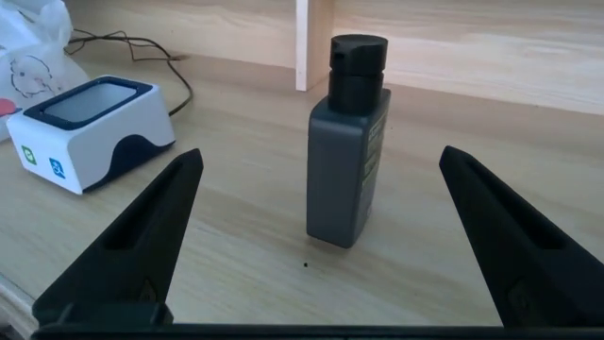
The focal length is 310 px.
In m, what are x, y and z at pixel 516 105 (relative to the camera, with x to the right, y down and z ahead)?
(0.285, -0.084, 0.406)

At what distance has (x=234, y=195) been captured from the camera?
0.26m

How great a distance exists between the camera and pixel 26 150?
0.866 feet

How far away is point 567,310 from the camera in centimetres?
6.2

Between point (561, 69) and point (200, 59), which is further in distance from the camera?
point (200, 59)

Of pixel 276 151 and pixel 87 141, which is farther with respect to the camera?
pixel 276 151

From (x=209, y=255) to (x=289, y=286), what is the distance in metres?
0.06

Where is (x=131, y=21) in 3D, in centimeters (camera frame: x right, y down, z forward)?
(-38.4, -33.3, 69.4)

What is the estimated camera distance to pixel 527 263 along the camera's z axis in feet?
0.24

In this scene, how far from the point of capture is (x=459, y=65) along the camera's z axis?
1.373 ft

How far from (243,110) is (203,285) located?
0.27 m

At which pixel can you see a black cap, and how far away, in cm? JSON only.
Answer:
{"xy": [358, 71], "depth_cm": 15.4}

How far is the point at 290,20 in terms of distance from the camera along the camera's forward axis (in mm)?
507

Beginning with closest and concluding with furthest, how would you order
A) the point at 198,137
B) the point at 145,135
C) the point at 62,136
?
1. the point at 62,136
2. the point at 145,135
3. the point at 198,137

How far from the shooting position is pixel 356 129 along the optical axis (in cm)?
15.8

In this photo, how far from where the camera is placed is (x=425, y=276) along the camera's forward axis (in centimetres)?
19.4

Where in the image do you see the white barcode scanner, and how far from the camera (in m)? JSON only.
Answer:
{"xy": [83, 129], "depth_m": 0.240}

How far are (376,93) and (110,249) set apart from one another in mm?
138

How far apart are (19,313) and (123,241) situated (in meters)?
0.17
